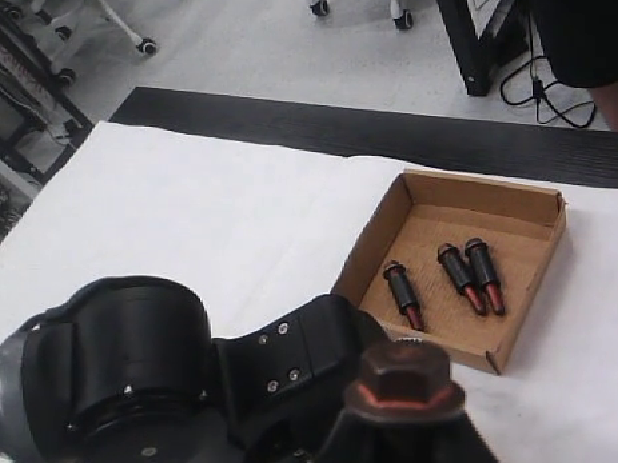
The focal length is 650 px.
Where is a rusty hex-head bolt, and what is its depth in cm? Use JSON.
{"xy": [405, 383], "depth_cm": 10.3}
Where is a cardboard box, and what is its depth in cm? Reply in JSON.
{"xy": [427, 210], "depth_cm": 61.8}
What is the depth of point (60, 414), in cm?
24.6
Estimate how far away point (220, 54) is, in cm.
223.3
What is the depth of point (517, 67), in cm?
173.7
